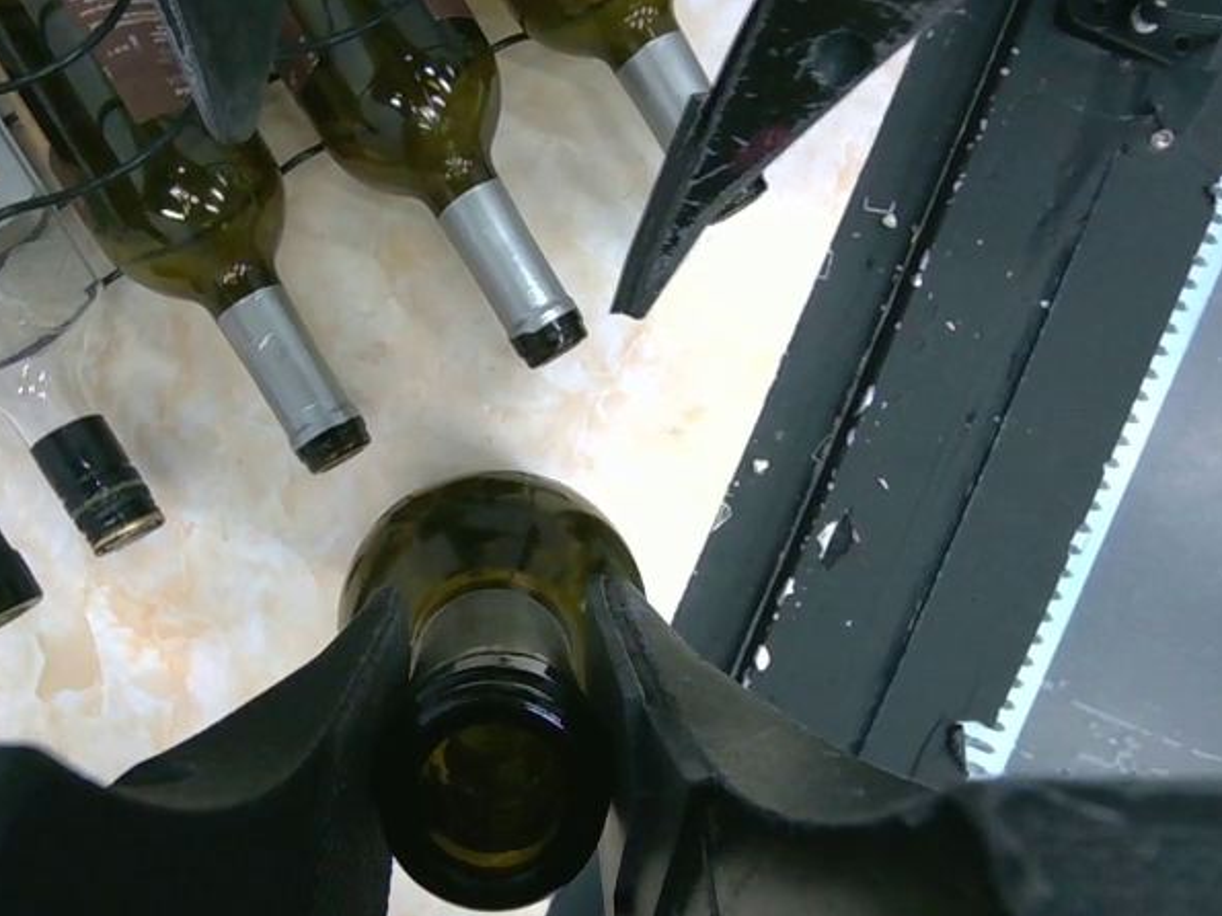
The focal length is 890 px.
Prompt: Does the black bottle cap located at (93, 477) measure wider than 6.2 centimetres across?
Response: no

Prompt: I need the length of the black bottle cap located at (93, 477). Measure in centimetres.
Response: 4.9 centimetres

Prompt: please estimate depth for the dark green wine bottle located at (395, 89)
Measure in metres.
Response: 0.317 metres

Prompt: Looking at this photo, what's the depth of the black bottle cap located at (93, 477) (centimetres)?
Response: 32.7 centimetres

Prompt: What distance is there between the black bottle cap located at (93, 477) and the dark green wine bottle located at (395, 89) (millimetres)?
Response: 179 millimetres

